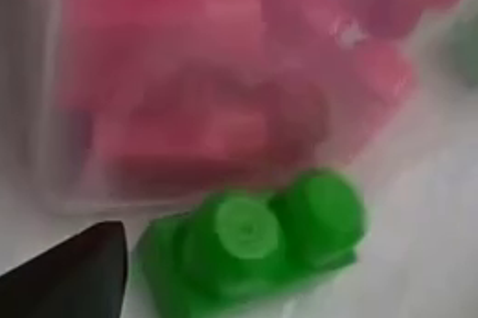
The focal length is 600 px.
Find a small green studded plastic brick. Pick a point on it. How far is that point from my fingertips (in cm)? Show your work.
Where the fingertips would meet: pixel (303, 261), depth ≈ 10.9 cm
Small green studded plastic brick: pixel (227, 254), depth ≈ 15.4 cm
Ahead = object depth − fingertip depth = 15.4 − 10.9 = 4.5 cm
Right of the fingertips ≈ -1.5 cm
Down from the fingertips ≈ 0.6 cm
Straight-line distance = √(ahead² + right² + down²) = √(4.5² + (-1.5)² + 0.6²) = 4.8 cm
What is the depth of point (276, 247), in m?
0.163
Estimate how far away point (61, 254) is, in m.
0.090
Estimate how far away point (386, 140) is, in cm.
25.6
